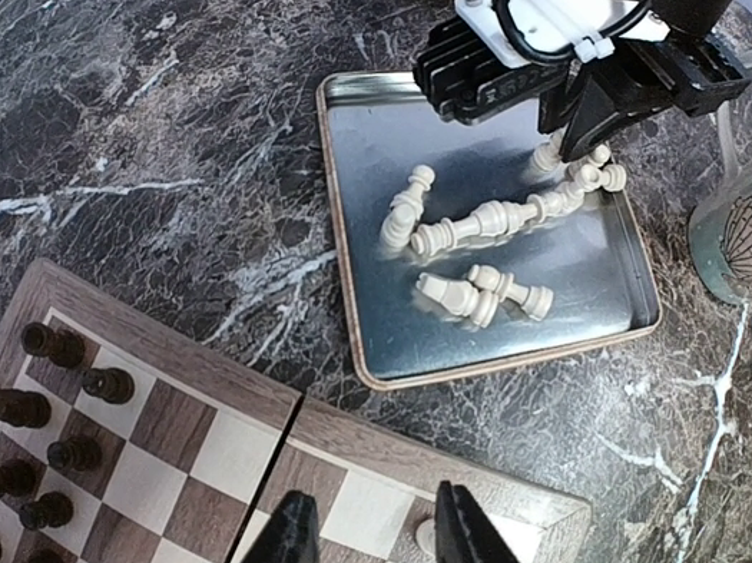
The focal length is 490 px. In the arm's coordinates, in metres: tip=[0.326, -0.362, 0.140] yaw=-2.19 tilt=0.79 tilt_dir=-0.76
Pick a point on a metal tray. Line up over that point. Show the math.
Metal tray: at (383, 131)
Going straight down, the gripper lands at: (343, 470)
Error right in the image ≈ 0.023 m
Error up in the image ≈ 0.172 m
Image right, in the arm's axes = (cos(yaw), sin(yaw)) = (cos(-2.19), sin(-2.19)) = (-0.580, -0.814)
Image up, in the arm's axes = (-sin(yaw), cos(yaw)) = (0.814, -0.580)
Move = error right × image right + error up × image up = 0.023 × (-0.580, -0.814) + 0.172 × (0.814, -0.580) = (0.127, -0.118) m
New position = tip + move = (0.326, -0.362) + (0.127, -0.118) = (0.453, -0.480) m
Length of the move = √(0.127² + (-0.118)²) = 0.173 m
Lined up before the move (within 0.02 m)? 0.173 ≥ 0.02, so no
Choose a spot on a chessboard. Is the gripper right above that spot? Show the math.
Chessboard: at (208, 443)
Going straight down, the gripper lands at: (343, 470)
Error right in the image ≈ -0.056 m
Error up in the image ≈ 0.009 m
Image right, in the arm's axes = (cos(yaw), sin(yaw)) = (cos(-2.19), sin(-2.19)) = (-0.580, -0.814)
Image up, in the arm's axes = (-sin(yaw), cos(yaw)) = (0.814, -0.580)
Move = error right × image right + error up × image up = -0.056 × (-0.580, -0.814) + 0.009 × (0.814, -0.580) = (0.040, 0.040) m
New position = tip + move = (0.326, -0.362) + (0.040, 0.040) = (0.366, -0.322) m
Length of the move = √(0.040² + 0.040²) = 0.057 m
Lined up (within 0.02 m)? 0.057 ≥ 0.02, so no
